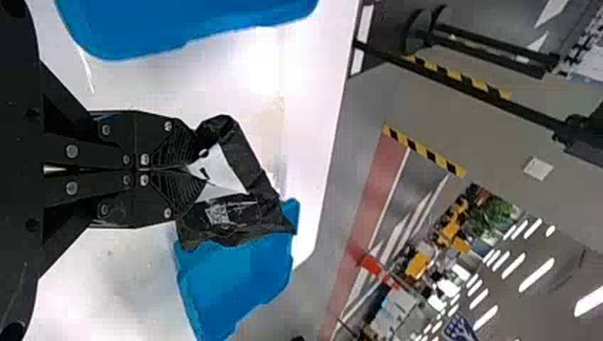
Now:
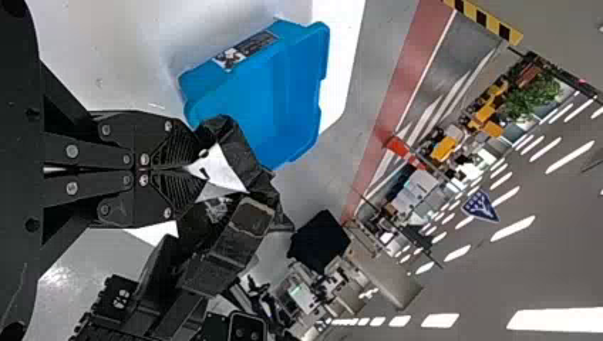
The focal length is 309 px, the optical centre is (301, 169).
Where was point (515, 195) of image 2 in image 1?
[495, 315]
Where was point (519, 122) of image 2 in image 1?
[485, 238]
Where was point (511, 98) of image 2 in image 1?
[472, 215]
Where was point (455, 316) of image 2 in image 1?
out of view
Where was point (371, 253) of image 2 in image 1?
out of view
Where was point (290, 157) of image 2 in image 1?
[265, 299]
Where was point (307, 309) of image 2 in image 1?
out of view
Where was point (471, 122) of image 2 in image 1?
[440, 239]
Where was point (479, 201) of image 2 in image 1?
[459, 324]
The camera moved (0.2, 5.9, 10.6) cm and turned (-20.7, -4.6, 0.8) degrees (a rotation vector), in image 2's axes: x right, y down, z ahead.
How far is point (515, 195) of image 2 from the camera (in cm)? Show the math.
Same point in image 1: (495, 315)
Lens distortion: small
Corrected for the turn = (495, 315) rotated by (20.7, 4.6, -0.8) degrees = (512, 195)
Parallax in x = 512 - 515 = -3 px, too small to triangulate
Depth: about 629.7 cm
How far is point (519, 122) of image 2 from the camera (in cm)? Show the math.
Same point in image 1: (485, 238)
Lens distortion: small
Corrected for the turn = (485, 238) rotated by (20.7, 4.6, -0.8) degrees = (518, 123)
Parallax in x = 518 - 519 = -1 px, too small to triangulate
Depth: about 885.0 cm
